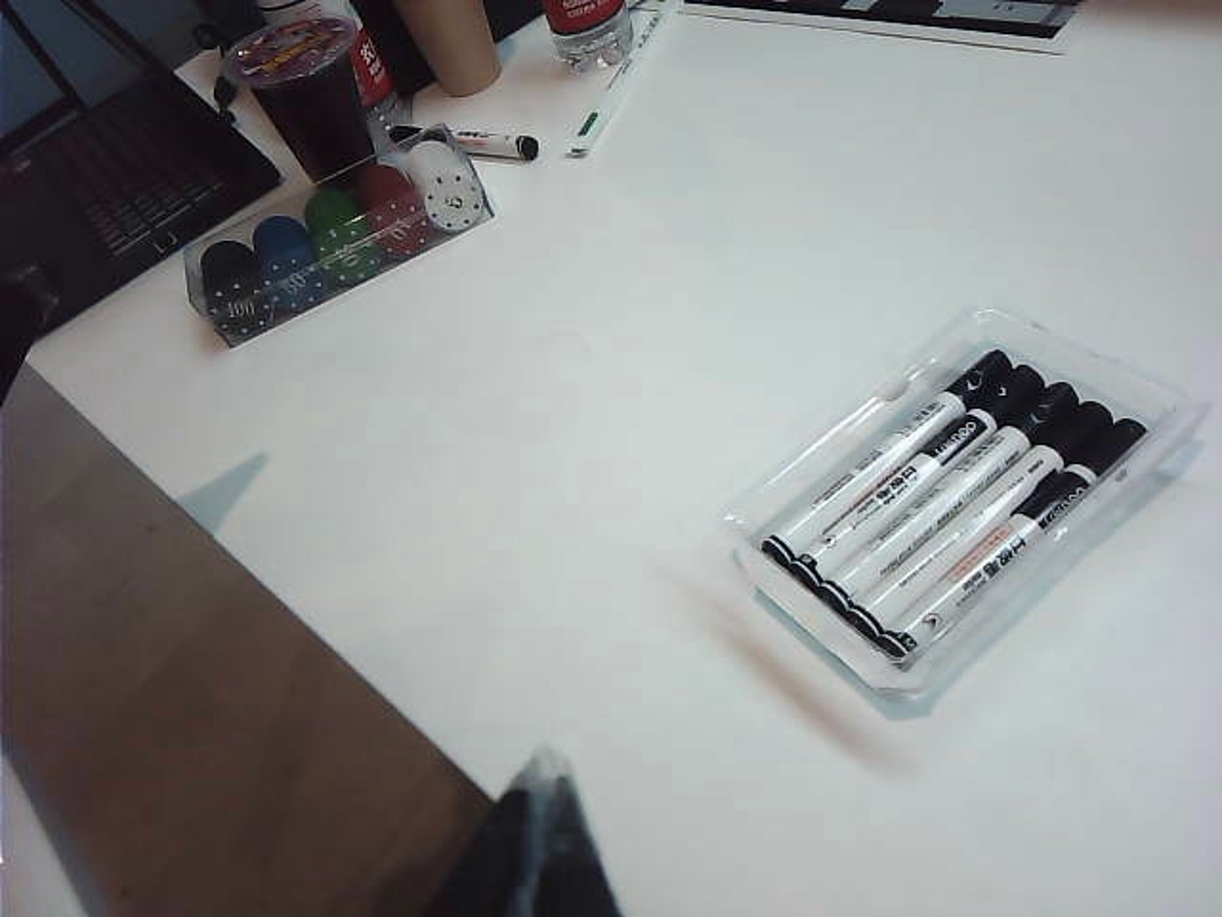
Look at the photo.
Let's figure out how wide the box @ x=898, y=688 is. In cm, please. 11.3 cm
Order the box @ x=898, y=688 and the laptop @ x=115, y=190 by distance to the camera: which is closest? the box
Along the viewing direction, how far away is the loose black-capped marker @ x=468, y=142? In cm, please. 65.9 cm
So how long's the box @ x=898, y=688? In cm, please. 17.2 cm
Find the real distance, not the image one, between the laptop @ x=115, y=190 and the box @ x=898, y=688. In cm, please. 76.6 cm
